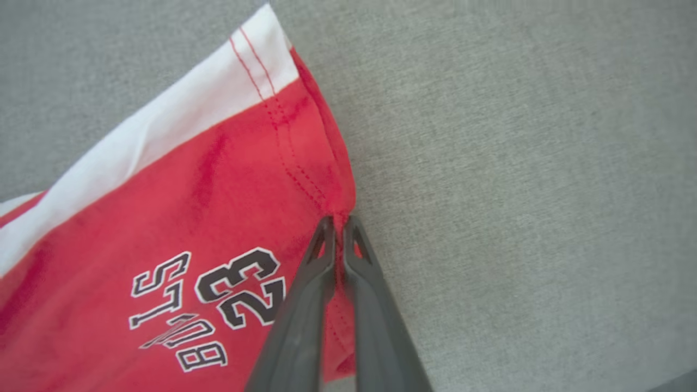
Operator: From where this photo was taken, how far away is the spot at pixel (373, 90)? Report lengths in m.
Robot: Maybe 0.125 m.
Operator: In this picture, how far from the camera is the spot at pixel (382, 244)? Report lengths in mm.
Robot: Approximately 124 mm.
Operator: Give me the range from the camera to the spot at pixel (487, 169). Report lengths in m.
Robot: That's 0.123 m.
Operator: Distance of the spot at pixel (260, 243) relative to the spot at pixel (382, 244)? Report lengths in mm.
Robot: 54 mm or so.
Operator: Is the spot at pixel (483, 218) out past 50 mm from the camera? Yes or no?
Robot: Yes
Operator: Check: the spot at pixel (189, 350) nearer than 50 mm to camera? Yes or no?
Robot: No
